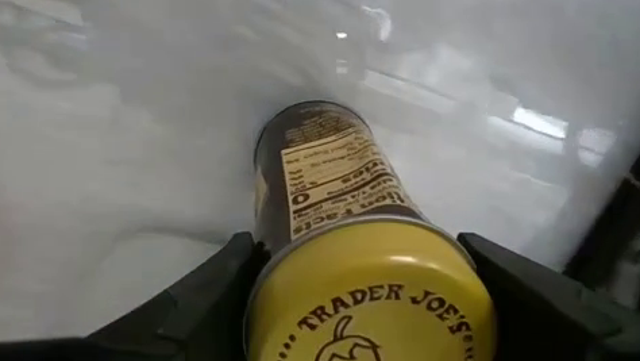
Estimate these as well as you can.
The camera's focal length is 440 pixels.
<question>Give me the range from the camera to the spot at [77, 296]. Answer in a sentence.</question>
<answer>The spot at [77, 296] sits 0.197 metres from the camera.</answer>
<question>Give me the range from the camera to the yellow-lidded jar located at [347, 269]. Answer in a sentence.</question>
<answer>The yellow-lidded jar located at [347, 269] sits 0.073 metres from the camera.</answer>
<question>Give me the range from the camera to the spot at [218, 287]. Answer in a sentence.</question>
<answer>The spot at [218, 287] sits 0.076 metres from the camera.</answer>
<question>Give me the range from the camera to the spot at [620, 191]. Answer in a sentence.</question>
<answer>The spot at [620, 191] sits 0.238 metres from the camera.</answer>
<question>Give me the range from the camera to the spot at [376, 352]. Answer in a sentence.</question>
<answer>The spot at [376, 352] sits 0.078 metres from the camera.</answer>
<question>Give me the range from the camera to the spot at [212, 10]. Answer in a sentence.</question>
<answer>The spot at [212, 10] sits 0.159 metres from the camera.</answer>
